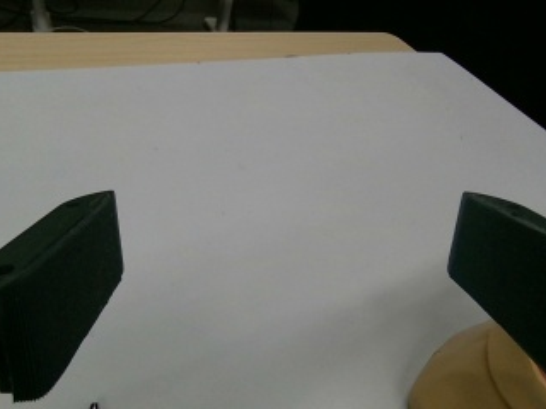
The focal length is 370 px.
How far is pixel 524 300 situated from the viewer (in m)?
0.079

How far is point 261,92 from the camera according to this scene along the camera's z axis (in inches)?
14.00

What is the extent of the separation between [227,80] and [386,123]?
165mm

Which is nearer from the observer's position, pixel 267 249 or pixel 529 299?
pixel 529 299

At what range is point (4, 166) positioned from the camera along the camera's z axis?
0.736 ft

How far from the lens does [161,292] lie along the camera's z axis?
0.201 meters

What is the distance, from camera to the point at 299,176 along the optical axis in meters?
0.293

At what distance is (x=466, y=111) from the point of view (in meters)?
0.449

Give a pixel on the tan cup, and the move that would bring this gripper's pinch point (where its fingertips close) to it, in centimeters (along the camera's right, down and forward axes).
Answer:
(470, 377), offset (7.9, 7.3, 5.0)

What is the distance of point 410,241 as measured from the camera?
281mm

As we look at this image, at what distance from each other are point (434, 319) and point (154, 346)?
17.3 centimetres

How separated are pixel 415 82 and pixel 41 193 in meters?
0.424

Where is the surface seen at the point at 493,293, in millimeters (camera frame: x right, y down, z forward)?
(51, 21, 86)

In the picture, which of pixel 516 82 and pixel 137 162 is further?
pixel 516 82

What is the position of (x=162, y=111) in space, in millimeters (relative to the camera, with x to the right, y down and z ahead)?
(-90, -76, 300)

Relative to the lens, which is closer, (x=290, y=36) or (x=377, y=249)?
(x=377, y=249)

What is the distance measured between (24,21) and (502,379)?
1768 mm

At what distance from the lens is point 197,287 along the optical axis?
0.684 ft
